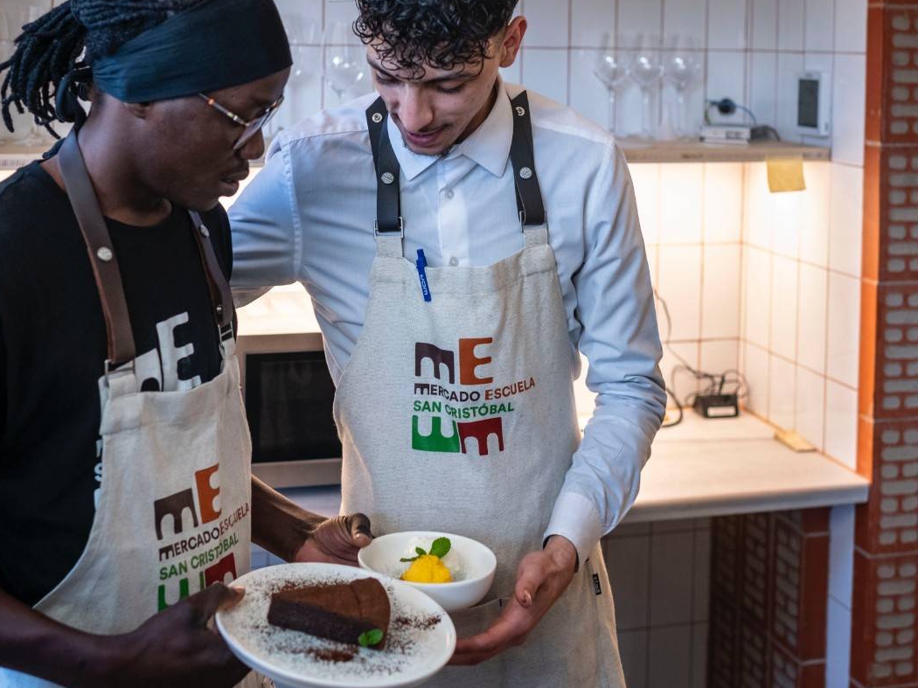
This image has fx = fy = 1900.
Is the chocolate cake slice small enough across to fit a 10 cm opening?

Yep.

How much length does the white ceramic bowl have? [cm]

15 cm.

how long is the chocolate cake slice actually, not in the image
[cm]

12 cm.

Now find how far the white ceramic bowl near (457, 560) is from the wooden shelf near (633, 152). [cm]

121 cm.

